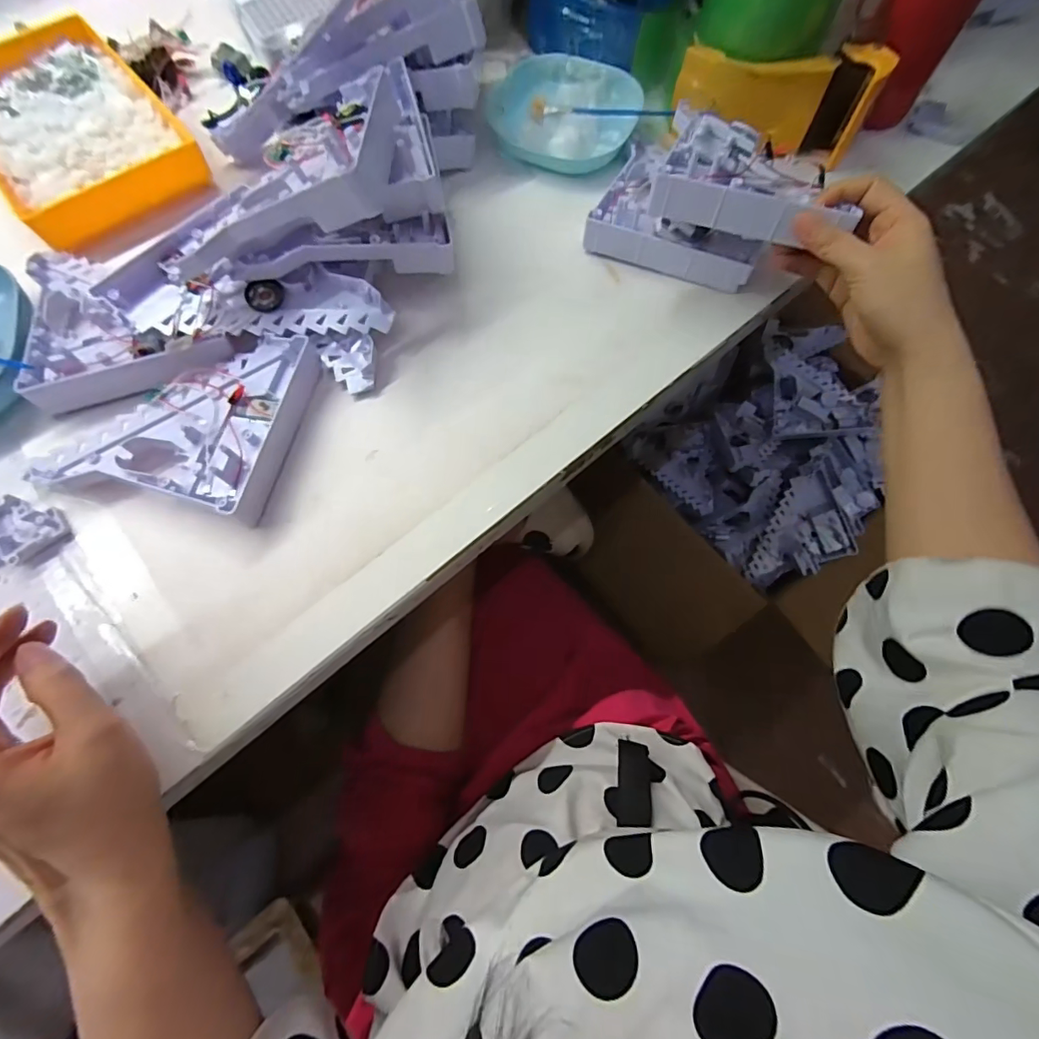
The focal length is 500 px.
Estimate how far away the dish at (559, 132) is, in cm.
46.5
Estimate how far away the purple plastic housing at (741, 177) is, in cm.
34.2
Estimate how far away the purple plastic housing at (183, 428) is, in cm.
34.1
